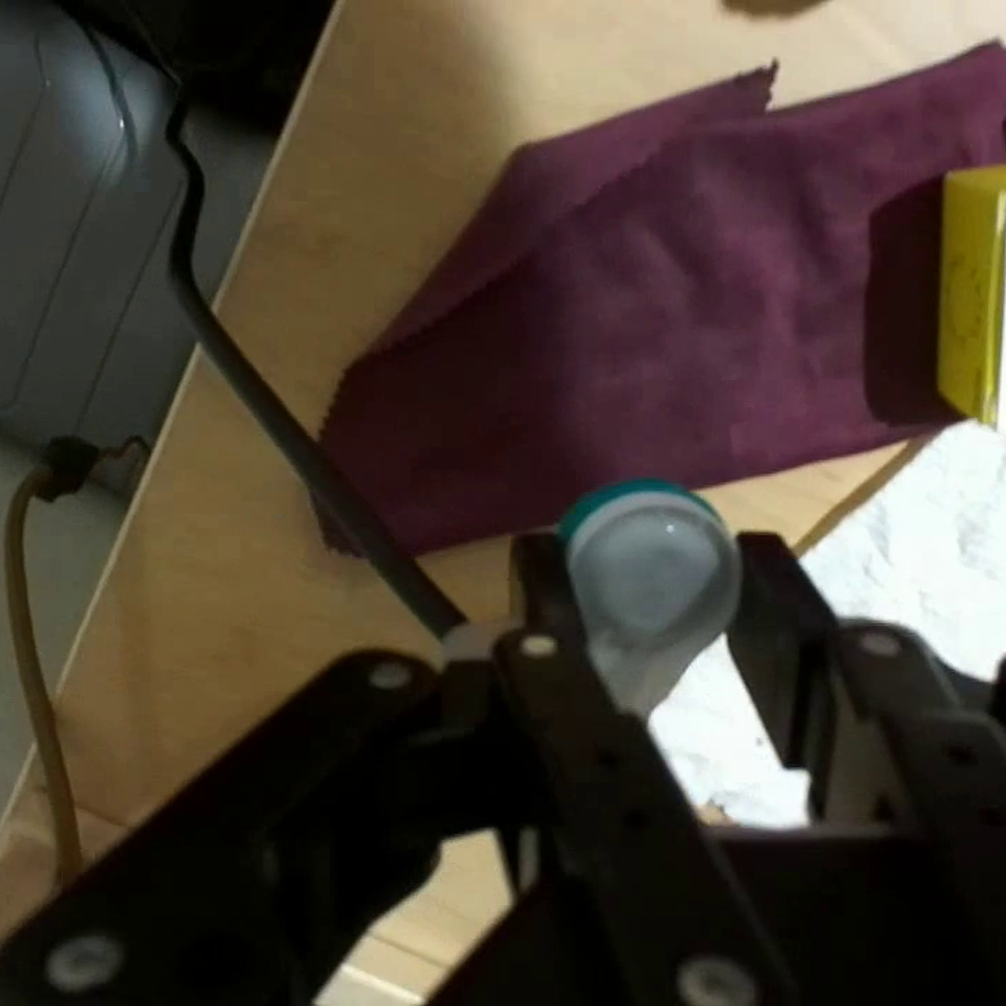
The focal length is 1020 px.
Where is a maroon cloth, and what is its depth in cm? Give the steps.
Location: (665, 326)
Edges: (654, 105), (741, 477)
Size in pixels = sqrt((741 - 654)^2 + (477 - 105)^2) = 382 px
Real size: about 9.3 cm
Distance = focal length * real size / size in pixels = 1020 * 9.3 / 382 = 24.8 cm
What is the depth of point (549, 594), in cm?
14.5
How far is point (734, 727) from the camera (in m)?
0.299
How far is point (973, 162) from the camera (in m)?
0.230
